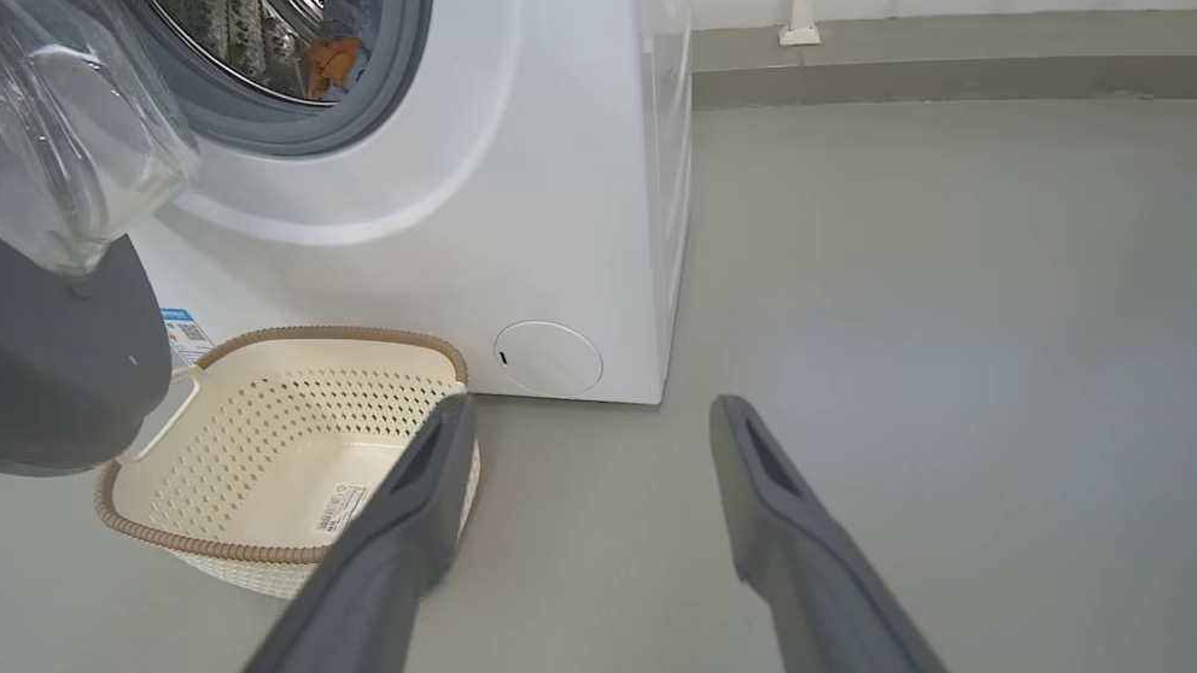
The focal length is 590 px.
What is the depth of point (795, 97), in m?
1.036
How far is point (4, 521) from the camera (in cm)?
62.2
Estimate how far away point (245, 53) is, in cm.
63.6
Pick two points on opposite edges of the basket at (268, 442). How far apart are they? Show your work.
Real size ≈ 23.3 cm
Edges: (176, 554), (363, 329)
Size in pixels = √((363 - 176)² + (554 - 329)²) = 293 px
